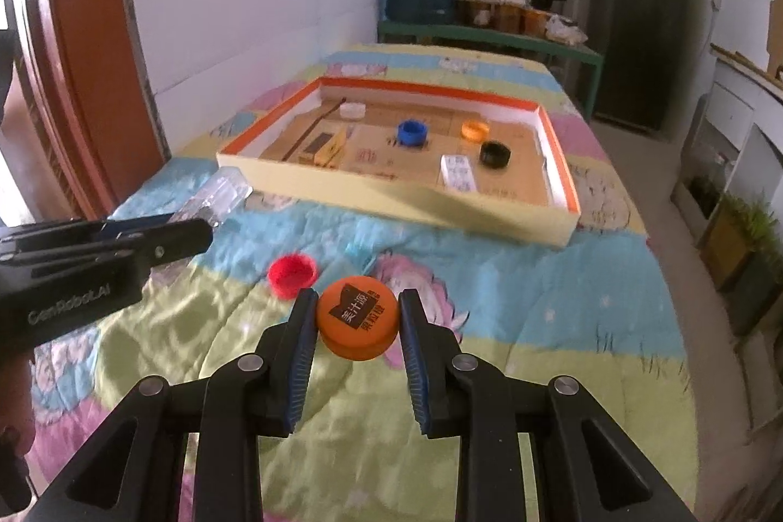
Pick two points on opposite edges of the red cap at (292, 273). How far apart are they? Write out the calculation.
True span ≈ 3.3 cm
Edge pixels: (270, 289), (314, 259)
Span in the image = √((314 − 270)² + (289 − 259)²) = 53 px
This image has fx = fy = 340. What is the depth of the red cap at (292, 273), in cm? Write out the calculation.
Distance from the camera = focal length × true span / span in the image = 340 × 3.3 / 53 = 21.2 cm
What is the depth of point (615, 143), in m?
1.494
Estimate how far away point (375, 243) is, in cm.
23.2
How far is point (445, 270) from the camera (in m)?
0.211
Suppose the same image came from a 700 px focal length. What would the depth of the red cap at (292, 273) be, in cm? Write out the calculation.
Distance from the camera = focal length × true span / span in the image = 700 × 3.3 / 53 = 43.6 cm
